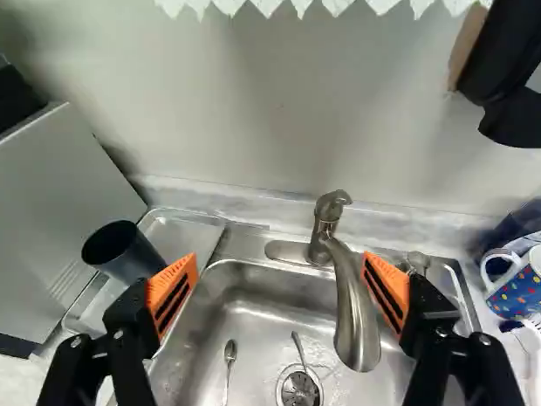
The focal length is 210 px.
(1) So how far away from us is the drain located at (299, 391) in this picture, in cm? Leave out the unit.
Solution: 47.8
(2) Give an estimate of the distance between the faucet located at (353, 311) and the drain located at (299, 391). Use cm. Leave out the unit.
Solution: 42.1
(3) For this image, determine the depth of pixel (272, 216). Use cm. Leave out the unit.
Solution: 54.6
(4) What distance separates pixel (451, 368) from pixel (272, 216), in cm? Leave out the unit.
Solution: 45.8
